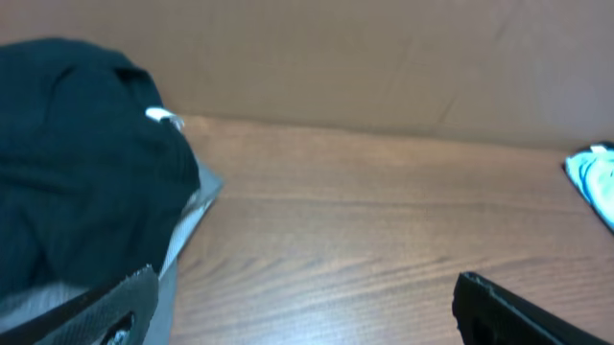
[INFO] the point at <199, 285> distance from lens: 34.1 centimeters
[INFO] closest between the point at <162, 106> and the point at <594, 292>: the point at <162, 106>
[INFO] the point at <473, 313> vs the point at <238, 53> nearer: the point at <473, 313>
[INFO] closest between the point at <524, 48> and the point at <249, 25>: the point at <249, 25>
